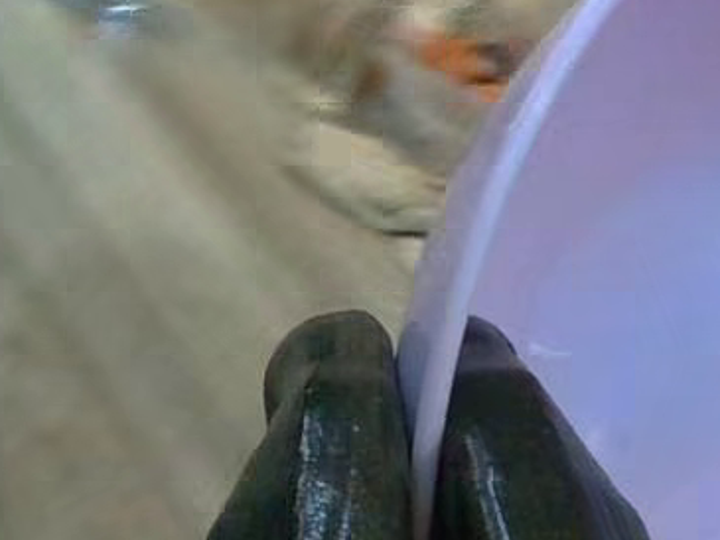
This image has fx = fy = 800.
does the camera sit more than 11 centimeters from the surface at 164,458 yes
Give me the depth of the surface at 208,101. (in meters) Approximately 0.470 meters.
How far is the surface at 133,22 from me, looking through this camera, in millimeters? I'd say 510 millimeters.
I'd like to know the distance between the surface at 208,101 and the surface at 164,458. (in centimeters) I get 27.7 centimeters.
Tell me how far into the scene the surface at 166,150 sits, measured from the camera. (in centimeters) I'd say 39.8 centimeters.
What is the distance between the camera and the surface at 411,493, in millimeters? Approximately 64 millimeters.
